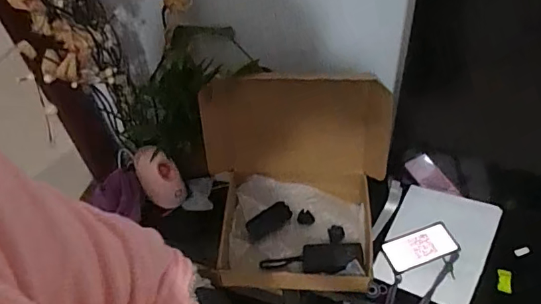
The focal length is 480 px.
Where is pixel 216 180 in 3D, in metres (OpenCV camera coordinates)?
(-0.136, 0.072, 1.220)

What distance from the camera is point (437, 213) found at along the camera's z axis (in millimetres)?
1097

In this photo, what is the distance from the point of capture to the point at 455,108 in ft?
3.95

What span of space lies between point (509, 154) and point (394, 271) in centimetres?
44.5

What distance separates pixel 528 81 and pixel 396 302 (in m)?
0.60

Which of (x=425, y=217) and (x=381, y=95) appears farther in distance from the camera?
(x=425, y=217)

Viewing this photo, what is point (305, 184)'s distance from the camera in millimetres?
1184

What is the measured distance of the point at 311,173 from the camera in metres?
1.17

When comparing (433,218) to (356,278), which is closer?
(356,278)

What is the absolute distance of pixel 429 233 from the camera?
1087 mm

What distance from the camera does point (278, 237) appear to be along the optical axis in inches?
44.86

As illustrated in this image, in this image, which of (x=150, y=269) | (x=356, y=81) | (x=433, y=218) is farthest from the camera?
(x=433, y=218)

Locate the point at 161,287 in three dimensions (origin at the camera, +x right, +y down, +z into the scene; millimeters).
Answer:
(-81, 100, 359)

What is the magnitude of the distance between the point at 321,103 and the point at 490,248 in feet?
1.62

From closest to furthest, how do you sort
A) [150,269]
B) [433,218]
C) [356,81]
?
[150,269] < [356,81] < [433,218]

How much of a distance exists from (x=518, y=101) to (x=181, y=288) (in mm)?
1056

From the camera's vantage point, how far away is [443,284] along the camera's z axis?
1.02 m

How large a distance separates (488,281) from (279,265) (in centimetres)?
45.0

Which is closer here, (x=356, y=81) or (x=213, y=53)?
(x=356, y=81)

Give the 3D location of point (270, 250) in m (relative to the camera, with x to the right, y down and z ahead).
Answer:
(0.001, 0.227, 1.118)

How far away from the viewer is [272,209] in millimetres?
1161

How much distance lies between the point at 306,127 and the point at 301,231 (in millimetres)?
257

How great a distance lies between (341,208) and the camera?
3.807ft
